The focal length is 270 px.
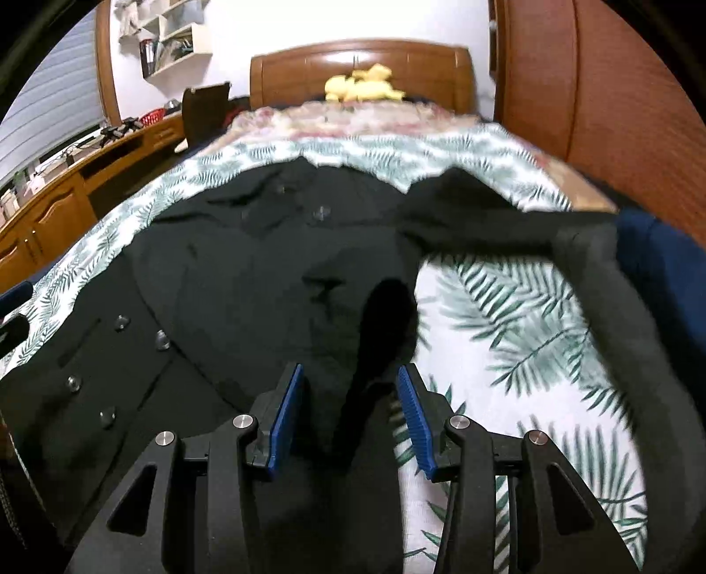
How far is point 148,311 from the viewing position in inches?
8.84

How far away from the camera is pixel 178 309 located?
213 mm

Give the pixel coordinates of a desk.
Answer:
(66, 199)

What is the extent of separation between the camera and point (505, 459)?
2.56 inches

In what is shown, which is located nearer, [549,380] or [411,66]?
[549,380]

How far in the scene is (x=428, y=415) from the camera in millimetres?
86

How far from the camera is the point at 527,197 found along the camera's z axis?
0.362m

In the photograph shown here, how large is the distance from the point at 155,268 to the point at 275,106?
1.637 m

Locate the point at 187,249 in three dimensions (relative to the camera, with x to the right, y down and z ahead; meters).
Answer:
(-0.207, -0.062, 0.286)

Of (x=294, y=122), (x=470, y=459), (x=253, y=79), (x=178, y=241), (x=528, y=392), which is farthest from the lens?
(x=253, y=79)

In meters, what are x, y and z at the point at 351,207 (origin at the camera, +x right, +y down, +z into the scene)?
(-0.007, -0.116, 0.330)

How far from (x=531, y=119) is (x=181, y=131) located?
2.026 metres

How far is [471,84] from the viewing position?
1268 millimetres

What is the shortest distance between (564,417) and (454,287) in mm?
149

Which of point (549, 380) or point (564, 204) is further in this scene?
point (564, 204)

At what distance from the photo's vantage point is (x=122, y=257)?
29.9cm

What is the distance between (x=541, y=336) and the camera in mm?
186

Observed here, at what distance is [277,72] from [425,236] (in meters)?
1.863
